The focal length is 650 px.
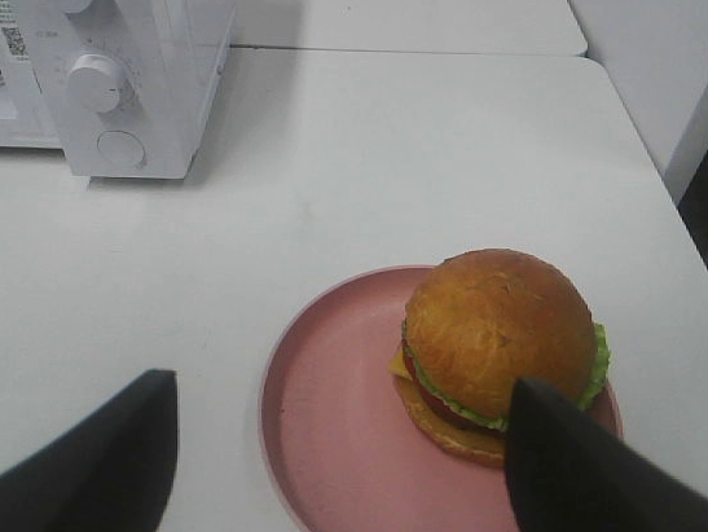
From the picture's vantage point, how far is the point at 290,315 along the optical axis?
44.4cm

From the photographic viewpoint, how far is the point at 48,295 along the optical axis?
454 mm

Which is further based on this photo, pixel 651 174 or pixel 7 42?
pixel 651 174

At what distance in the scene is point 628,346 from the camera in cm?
43.3

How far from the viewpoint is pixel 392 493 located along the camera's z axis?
35.6 centimetres

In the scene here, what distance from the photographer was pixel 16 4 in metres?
0.42

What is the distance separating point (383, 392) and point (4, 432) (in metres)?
0.22

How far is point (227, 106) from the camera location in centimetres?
61.6

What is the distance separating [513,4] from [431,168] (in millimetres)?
331

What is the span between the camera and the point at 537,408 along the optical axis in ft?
0.36

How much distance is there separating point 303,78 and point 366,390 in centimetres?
37.2

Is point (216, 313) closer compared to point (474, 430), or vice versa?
point (474, 430)

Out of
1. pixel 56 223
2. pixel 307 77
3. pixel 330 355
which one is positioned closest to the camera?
pixel 330 355

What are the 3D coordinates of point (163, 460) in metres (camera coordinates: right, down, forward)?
(-0.034, 0.034, 0.116)

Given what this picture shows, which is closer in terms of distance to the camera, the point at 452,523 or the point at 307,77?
the point at 452,523

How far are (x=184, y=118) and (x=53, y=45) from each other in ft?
0.33

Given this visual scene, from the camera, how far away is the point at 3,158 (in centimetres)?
55.5

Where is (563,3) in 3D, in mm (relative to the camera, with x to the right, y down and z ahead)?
(248, -311, 766)

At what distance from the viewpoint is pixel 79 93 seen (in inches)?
17.57

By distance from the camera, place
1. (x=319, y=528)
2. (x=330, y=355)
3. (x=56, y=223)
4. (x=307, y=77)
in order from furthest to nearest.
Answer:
1. (x=307, y=77)
2. (x=56, y=223)
3. (x=330, y=355)
4. (x=319, y=528)

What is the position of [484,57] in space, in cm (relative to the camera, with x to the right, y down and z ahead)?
(13.8, -22.1, 68.3)

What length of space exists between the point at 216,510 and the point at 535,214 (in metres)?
0.32

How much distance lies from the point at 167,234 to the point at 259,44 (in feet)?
0.97
